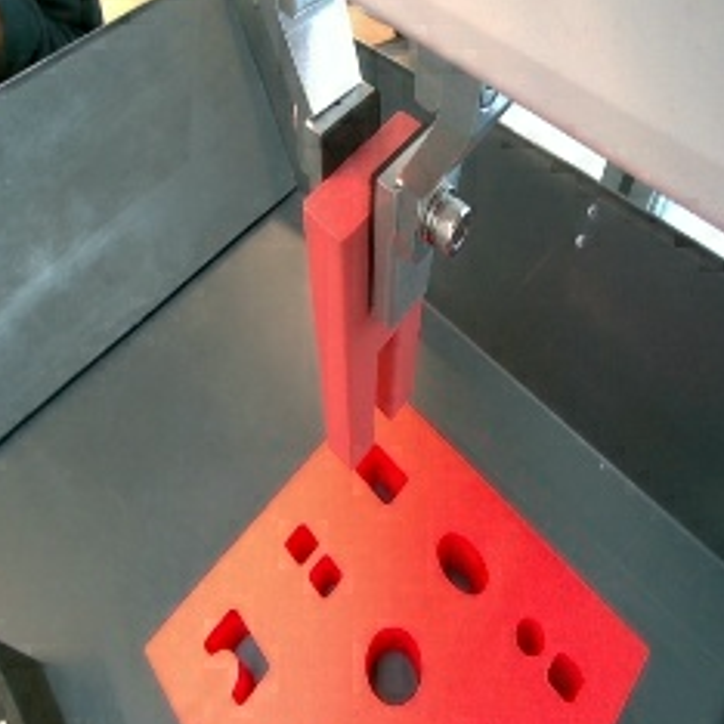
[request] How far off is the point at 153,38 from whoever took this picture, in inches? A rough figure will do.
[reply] 20 in.
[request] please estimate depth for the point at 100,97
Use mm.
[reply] 474 mm.
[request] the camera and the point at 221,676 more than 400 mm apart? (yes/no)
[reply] No.
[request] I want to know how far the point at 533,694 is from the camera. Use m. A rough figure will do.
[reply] 0.29 m.
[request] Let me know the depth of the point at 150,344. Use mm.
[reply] 490 mm.
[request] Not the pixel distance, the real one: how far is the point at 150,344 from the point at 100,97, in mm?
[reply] 192 mm.
